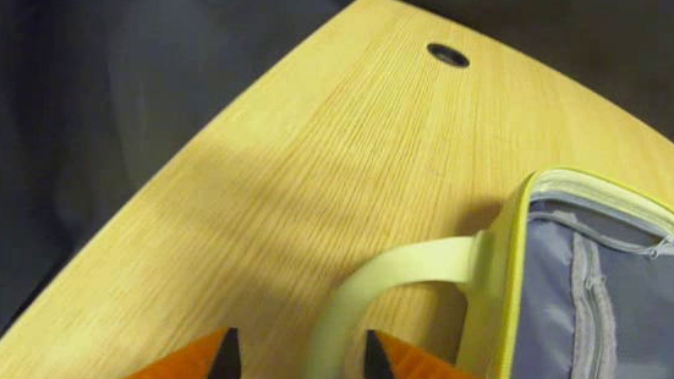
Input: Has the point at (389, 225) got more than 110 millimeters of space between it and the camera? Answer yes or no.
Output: yes
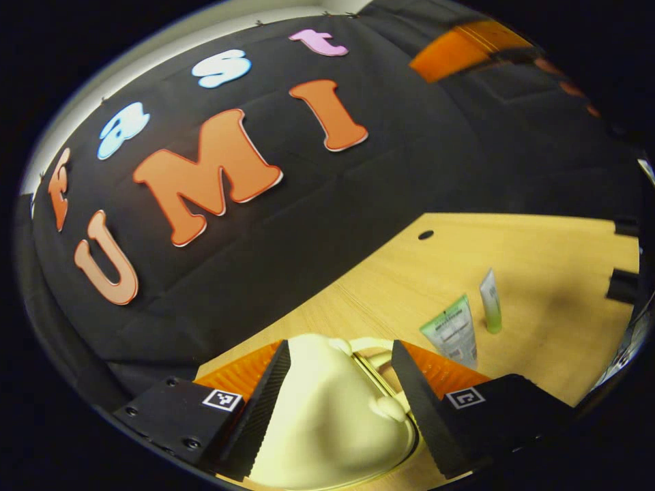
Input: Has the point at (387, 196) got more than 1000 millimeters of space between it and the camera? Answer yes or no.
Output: no
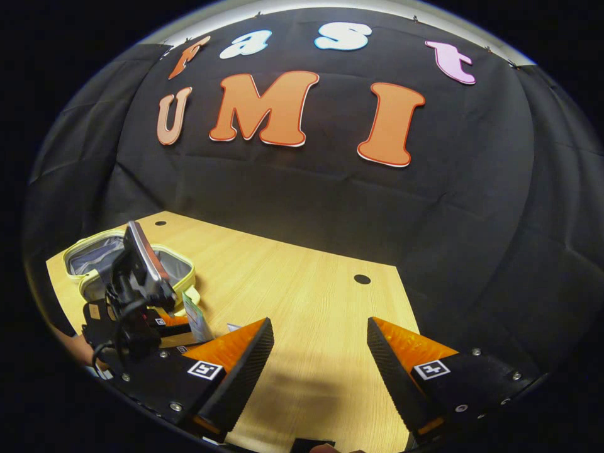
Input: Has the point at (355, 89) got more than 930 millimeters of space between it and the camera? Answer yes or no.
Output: no
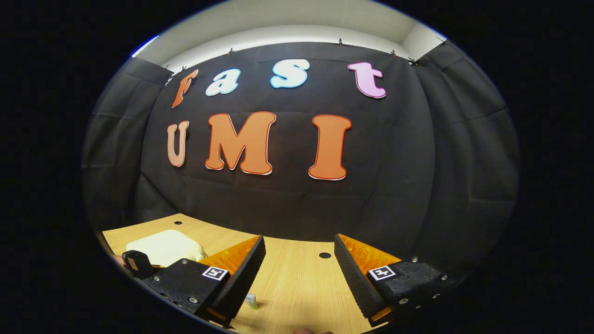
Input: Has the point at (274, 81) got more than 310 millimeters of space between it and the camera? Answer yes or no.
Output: yes
